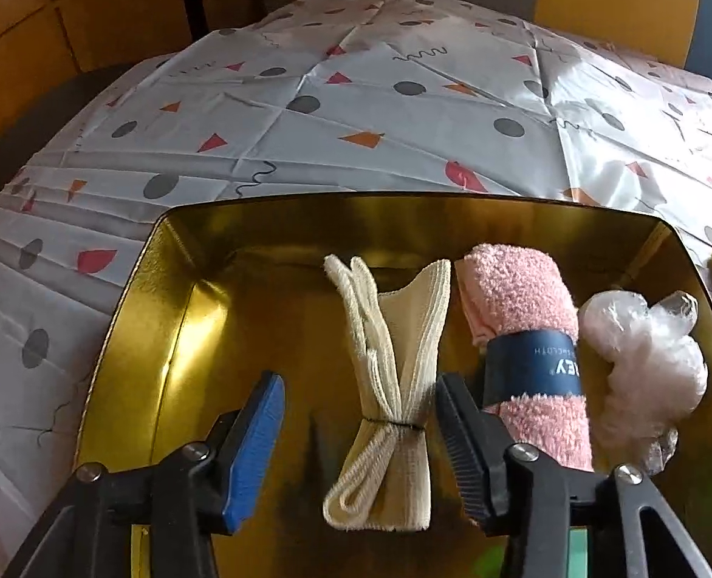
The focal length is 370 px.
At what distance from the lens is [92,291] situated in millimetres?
201

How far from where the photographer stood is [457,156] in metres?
0.253

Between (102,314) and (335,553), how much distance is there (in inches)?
7.31

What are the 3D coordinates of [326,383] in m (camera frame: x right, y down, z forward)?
(-0.014, 0.043, 0.168)

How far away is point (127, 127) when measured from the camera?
0.311 metres

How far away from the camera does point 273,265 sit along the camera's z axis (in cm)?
20.0

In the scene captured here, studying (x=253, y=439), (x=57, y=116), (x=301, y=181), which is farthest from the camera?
(x=57, y=116)

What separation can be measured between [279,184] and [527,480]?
0.737 feet

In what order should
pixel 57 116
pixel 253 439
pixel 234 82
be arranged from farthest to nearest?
pixel 57 116 > pixel 234 82 > pixel 253 439

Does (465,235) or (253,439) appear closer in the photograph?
(253,439)

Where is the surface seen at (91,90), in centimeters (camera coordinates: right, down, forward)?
(-40.6, -30.1, 40.3)

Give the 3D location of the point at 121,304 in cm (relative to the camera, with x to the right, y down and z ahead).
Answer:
(-10.0, 0.7, 13.6)

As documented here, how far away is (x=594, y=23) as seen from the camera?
1.716 feet

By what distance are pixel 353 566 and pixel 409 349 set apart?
0.095 metres

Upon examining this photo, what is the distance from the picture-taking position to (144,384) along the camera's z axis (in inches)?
5.85

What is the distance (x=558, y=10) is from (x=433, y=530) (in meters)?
0.901

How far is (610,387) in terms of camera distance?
140 millimetres

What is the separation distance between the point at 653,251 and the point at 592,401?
9.4cm

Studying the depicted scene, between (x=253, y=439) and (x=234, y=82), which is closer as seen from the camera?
(x=253, y=439)

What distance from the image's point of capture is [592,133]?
28.4cm

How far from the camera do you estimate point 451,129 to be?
0.272m

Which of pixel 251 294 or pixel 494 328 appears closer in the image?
pixel 494 328

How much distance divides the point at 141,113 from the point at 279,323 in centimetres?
31.5
